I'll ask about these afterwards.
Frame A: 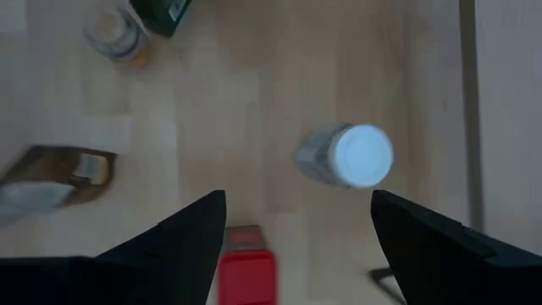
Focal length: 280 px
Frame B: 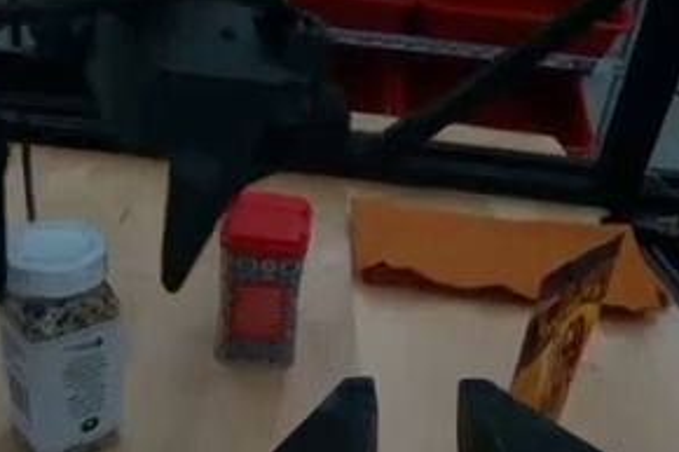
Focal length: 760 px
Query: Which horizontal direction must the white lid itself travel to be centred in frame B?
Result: right
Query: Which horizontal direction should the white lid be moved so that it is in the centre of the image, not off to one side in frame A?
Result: left
